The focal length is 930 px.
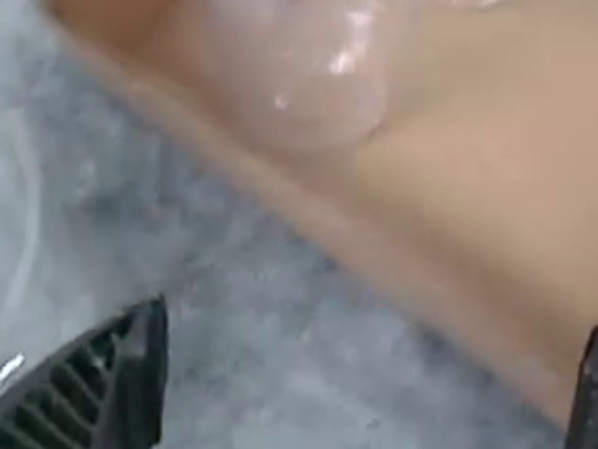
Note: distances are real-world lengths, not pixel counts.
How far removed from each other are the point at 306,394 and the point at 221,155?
0.06 meters

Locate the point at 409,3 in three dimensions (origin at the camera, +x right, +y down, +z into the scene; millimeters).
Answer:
(28, -56, 233)

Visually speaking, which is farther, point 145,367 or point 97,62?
point 97,62

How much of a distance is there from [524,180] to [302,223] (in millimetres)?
56

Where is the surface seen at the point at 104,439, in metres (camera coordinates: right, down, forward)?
(-0.023, 0.025, 0.108)

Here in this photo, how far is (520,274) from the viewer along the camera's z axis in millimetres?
221

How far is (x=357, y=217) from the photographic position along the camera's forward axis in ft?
0.73

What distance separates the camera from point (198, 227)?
0.734ft

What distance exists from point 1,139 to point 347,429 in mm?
109

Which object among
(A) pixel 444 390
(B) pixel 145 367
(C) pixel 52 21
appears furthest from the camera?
(A) pixel 444 390

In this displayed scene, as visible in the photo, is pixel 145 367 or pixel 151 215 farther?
pixel 151 215

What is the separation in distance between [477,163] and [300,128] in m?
0.04

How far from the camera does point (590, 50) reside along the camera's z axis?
231 millimetres

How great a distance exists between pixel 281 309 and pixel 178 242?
3.0cm

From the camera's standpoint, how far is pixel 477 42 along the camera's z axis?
0.759 feet

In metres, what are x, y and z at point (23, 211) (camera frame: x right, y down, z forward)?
(-0.067, -0.003, 0.224)

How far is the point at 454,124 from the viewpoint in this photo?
0.23 metres

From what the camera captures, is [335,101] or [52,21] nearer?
[52,21]

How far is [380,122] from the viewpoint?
22.7cm

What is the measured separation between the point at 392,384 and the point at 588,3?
107 millimetres

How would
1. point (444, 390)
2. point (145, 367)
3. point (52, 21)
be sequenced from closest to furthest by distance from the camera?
point (145, 367)
point (52, 21)
point (444, 390)

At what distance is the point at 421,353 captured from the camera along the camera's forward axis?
0.22 meters

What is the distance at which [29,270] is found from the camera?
0.726 ft
